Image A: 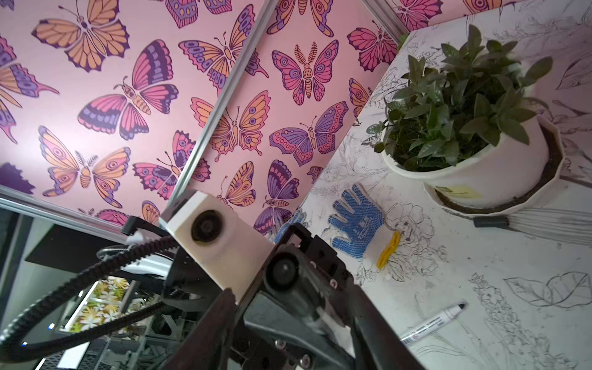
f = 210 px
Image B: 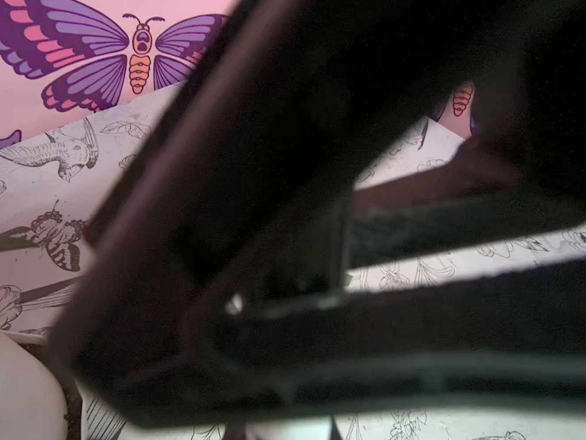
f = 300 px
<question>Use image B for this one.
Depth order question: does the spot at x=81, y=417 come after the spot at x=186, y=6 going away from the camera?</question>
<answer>Nope</answer>
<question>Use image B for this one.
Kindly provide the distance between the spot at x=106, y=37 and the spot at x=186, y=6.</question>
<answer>12.9 centimetres</answer>
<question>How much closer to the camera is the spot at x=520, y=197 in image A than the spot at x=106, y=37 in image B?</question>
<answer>12.0 centimetres</answer>
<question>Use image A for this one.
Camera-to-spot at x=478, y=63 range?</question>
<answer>21.3 centimetres</answer>
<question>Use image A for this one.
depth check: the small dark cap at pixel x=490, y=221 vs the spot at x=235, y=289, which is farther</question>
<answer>The small dark cap at pixel x=490, y=221</answer>
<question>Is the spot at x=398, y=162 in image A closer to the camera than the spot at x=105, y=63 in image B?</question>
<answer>Yep</answer>
